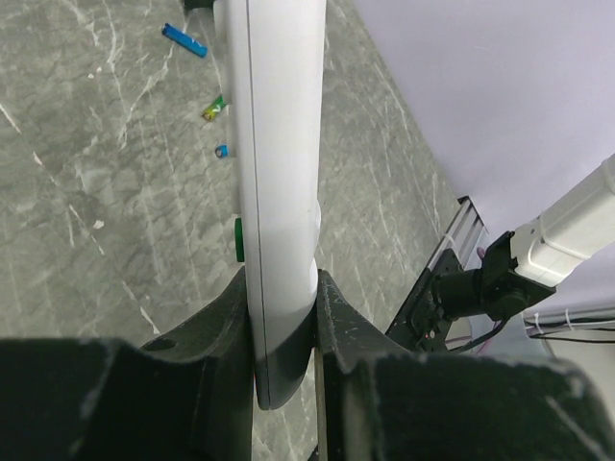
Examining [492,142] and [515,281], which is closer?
[515,281]

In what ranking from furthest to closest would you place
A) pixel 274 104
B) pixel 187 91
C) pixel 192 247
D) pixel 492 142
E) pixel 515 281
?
pixel 492 142, pixel 515 281, pixel 187 91, pixel 192 247, pixel 274 104

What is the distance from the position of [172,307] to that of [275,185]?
0.763 ft

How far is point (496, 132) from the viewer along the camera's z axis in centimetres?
67.3

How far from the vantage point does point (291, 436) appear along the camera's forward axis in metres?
0.318

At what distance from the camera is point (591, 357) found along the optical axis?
780mm

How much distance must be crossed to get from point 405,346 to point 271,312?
0.406m

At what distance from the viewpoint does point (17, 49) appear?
0.260 metres

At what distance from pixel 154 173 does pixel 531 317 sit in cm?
78.3

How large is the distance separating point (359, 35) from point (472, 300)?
47.3 centimetres

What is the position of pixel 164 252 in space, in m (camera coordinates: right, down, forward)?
(-0.109, 0.015, 0.290)

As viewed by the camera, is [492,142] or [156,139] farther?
[492,142]

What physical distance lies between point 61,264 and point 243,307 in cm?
19.7

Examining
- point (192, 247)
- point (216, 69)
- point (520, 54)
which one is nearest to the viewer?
point (192, 247)

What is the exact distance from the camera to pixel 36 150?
9.81 inches

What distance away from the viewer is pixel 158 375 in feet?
0.135

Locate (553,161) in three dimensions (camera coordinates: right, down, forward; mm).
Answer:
(431, -124, 648)

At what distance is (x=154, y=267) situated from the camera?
0.921 feet

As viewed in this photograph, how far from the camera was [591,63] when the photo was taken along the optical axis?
1.838ft

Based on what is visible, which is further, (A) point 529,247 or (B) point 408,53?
(B) point 408,53

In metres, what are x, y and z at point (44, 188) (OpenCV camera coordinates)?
(-0.173, -0.029, 0.246)

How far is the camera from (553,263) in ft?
1.320

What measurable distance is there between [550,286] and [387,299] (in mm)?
182
